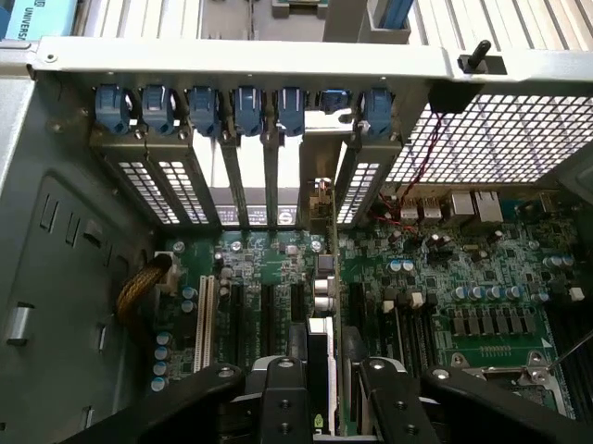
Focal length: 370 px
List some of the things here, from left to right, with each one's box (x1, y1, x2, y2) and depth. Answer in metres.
- light blue box: [6, 0, 77, 41]; 0.329 m
- green computer motherboard: [156, 219, 579, 417]; 0.260 m

